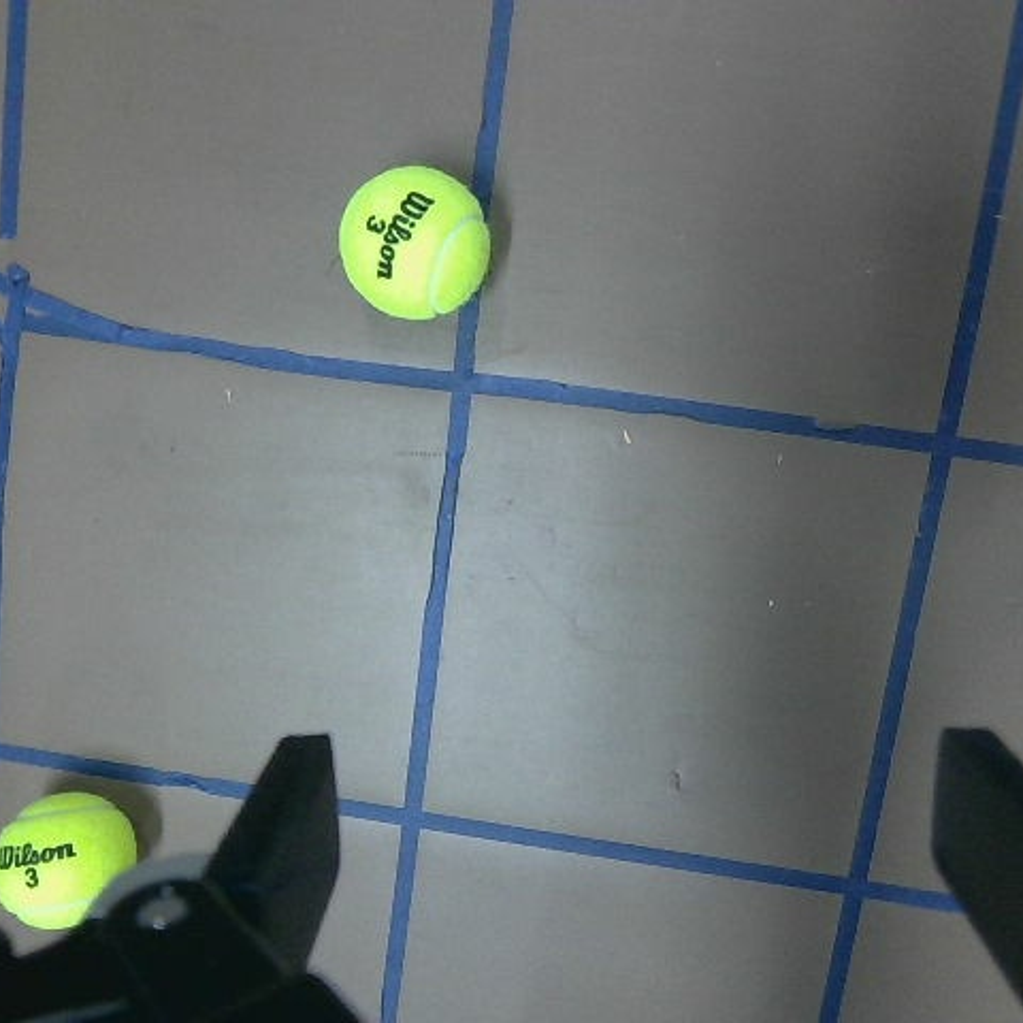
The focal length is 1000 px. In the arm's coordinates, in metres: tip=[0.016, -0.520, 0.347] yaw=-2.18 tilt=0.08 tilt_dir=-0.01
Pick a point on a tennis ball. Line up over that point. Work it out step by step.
Tennis ball: at (410, 235)
Going straight down, the gripper lands at: (635, 491)
Error right in the picture: about -0.095 m
Error up in the picture: about 0.118 m
Picture right, in the arm's axes = (cos(yaw), sin(yaw)) = (cos(-2.18), sin(-2.18)) = (-0.572, -0.820)
Picture up, in the arm's axes = (-sin(yaw), cos(yaw)) = (0.820, -0.572)
Move = error right * picture right + error up * picture up = -0.095 * (-0.572, -0.820) + 0.118 * (0.820, -0.572) = (0.151, 0.010) m
Target = tip + move = (0.016, -0.520) + (0.151, 0.010) = (0.167, -0.510) m
Length of the move = sqrt(0.151^2 + 0.010^2) = 0.151 m
Lined up before moving (within 0.02 m)? 0.151 >= 0.02, so no
